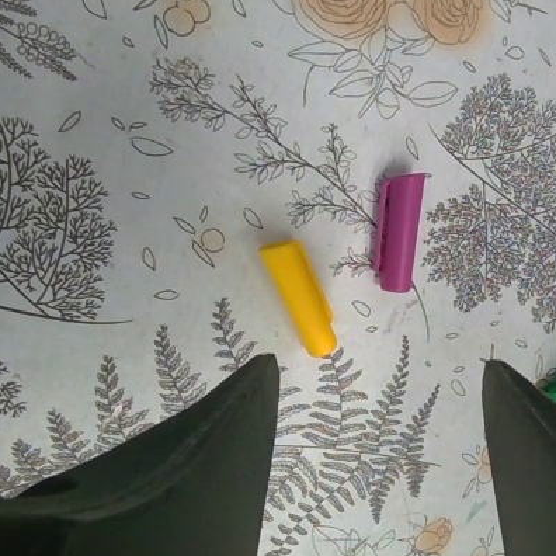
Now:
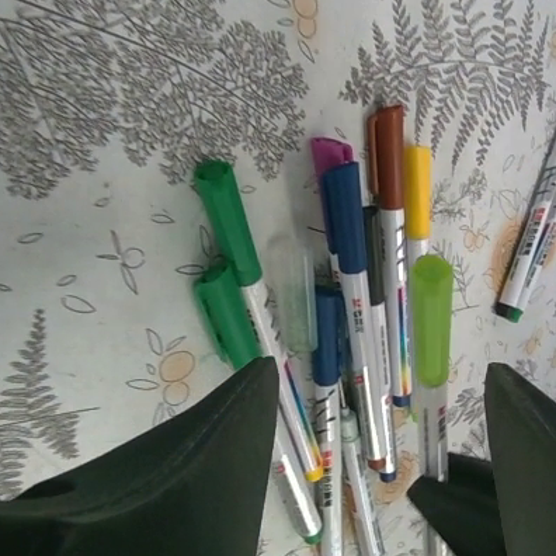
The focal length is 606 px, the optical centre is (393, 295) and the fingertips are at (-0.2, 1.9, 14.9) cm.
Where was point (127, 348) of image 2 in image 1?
[470, 428]
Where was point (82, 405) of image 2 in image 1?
[433, 460]
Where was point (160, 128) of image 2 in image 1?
[540, 283]
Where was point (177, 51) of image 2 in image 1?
out of view
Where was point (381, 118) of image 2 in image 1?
out of view
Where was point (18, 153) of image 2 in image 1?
[466, 281]
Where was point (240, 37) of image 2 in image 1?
out of view
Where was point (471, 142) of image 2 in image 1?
out of view
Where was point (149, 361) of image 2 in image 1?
[479, 443]
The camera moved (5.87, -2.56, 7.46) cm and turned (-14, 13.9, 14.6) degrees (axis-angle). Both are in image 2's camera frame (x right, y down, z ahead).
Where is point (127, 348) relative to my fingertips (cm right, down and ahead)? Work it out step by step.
Same point in image 1: (470, 428)
Lens distortion: small
Corrected for the turn = (470, 428) rotated by (14, -13.9, -14.6) degrees = (335, 274)
Shift in x = 335 - 127 = 208 px
Pixels from centre = 335 - 393 = -58 px
Depth = (focal length · move right - pixels from centre · move ahead) / shift = (606 · 5.87 - (-58) · 7.46) / 208 = (3557.22 - (-432.68)) / 208 = 3989.9 / 208 = 19.2 cm
Right of the camera = (x - centre x) · depth / focal length = (127 - 393) · 19.2 / 606 = -8.4 cm
Down from the camera = (y - centre y) · depth / focal length = (348 - 295) · 19.2 / 606 = 1.7 cm
Offset = (right, down, depth) - fingertips = (-8.4, 1.7, 19.2) - (-0.2, 1.9, 14.9) = (-8.2, -0.2, 4.3) cm
Would the fingertips close on that exact spot? no
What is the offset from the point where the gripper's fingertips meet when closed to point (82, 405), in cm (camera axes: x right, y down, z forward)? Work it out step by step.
Same point in image 1: (433, 460)
Lens distortion: small
Corrected for the turn = (433, 460) rotated by (14, -13.9, -14.6) degrees = (308, 313)
Shift in x = 308 - 82 = 226 px
Pixels from centre = 308 - 393 = -85 px
Depth = (focal length · move right - pixels from centre · move ahead) / shift = (606 · 5.87 - (-85) · 7.46) / 226 = (3557.22 - (-634.1)) / 226 = 4191.32 / 226 = 18.5 cm
Right of the camera = (x - centre x) · depth / focal length = (82 - 393) · 18.5 / 606 = -9.5 cm
Down from the camera = (y - centre y) · depth / focal length = (405 - 295) · 18.5 / 606 = 3.4 cm
Offset = (right, down, depth) - fingertips = (-9.5, 3.4, 18.5) - (-0.2, 1.9, 14.9) = (-9.3, 1.5, 3.6) cm
Would the fingertips close on that exact spot? no
